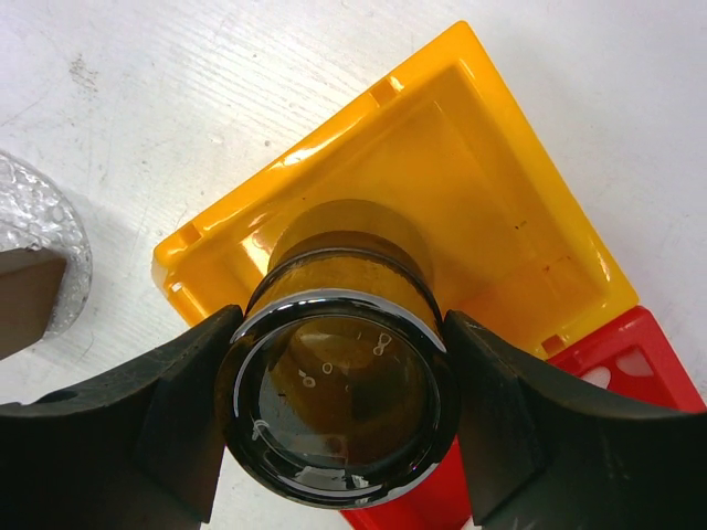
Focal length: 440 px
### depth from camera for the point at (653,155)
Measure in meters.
0.217 m

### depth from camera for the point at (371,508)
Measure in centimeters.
23.0 cm

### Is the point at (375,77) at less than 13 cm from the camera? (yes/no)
no

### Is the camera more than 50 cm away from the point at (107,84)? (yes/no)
no

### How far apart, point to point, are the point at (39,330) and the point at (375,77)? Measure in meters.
0.244 m

